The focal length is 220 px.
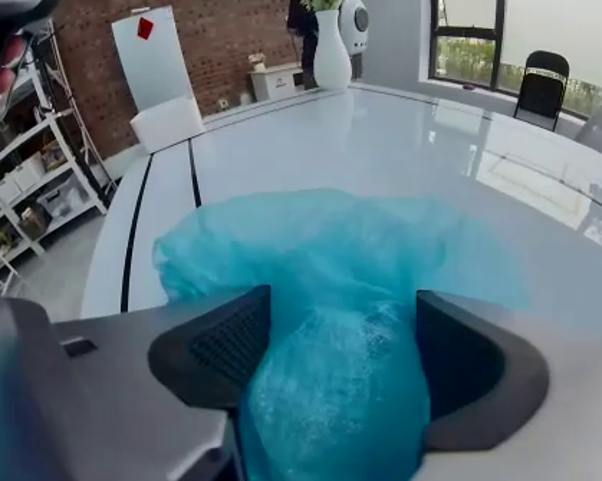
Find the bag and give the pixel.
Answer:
(338, 402)

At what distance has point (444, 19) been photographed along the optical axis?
138.6 cm

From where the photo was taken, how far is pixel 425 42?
66.82 inches

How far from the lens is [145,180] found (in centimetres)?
28.3

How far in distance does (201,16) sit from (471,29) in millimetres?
3132

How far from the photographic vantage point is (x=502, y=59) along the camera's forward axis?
1187 mm

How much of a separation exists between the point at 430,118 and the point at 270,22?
2.910 m

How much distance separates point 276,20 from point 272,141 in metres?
2.922

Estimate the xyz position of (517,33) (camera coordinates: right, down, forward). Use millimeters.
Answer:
(2178, -2006, 855)

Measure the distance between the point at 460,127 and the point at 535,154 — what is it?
0.112 metres

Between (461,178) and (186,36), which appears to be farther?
(186,36)

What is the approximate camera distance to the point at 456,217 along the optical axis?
134 mm

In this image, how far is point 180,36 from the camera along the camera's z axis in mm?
1574

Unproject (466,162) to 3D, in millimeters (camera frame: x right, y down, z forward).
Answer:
(173, -75, 176)

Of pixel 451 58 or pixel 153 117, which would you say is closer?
pixel 153 117

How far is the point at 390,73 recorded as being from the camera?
234.8cm

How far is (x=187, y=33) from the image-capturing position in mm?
1581

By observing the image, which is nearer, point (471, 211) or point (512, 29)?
point (471, 211)
